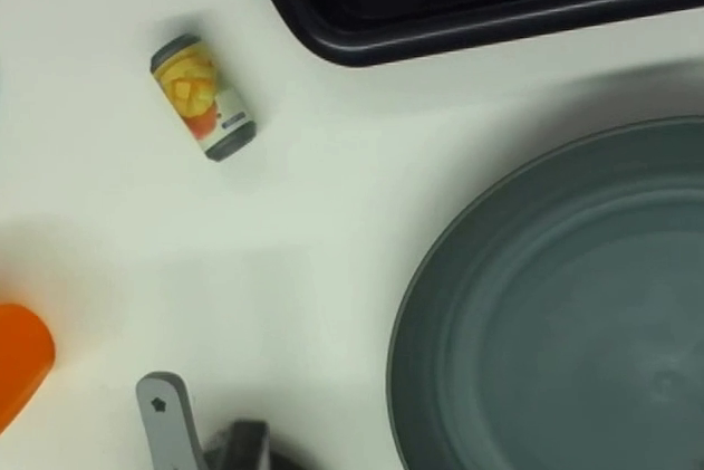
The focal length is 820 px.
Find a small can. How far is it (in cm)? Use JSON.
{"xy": [202, 95], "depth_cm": 36.7}
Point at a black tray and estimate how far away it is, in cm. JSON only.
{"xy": [381, 0], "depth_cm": 34.8}
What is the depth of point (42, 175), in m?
0.441
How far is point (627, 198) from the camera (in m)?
0.344
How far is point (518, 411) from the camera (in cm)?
40.3
